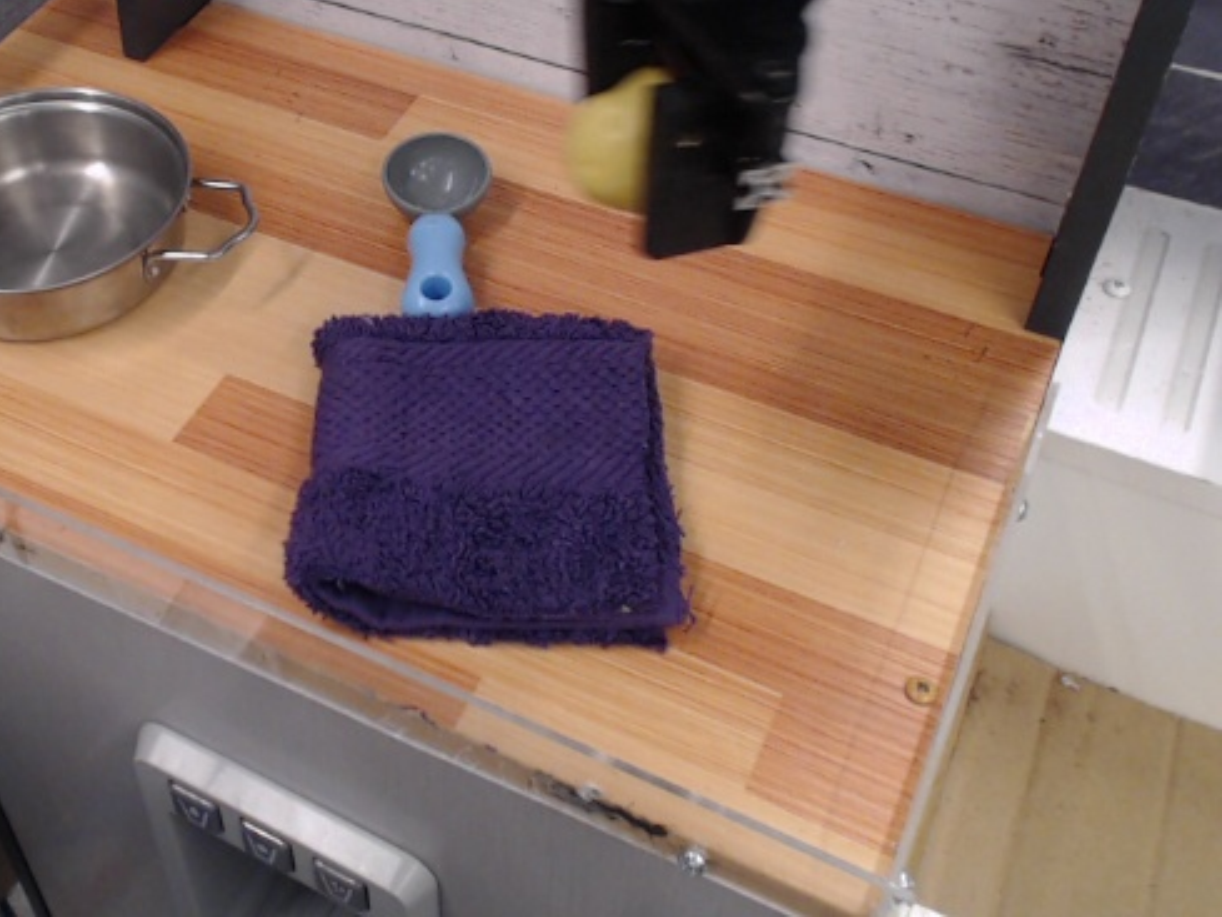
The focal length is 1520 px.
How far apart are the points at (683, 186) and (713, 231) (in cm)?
2.9
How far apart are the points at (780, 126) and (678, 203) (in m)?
0.028
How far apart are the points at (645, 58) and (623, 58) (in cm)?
0.6
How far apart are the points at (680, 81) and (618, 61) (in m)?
0.056
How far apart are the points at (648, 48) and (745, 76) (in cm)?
7.9
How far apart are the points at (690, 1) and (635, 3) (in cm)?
4.7
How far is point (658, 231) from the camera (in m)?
0.352
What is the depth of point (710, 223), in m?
0.356
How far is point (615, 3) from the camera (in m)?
0.364
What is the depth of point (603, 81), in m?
0.380
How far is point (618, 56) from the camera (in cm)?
37.5
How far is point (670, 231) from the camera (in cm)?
34.8
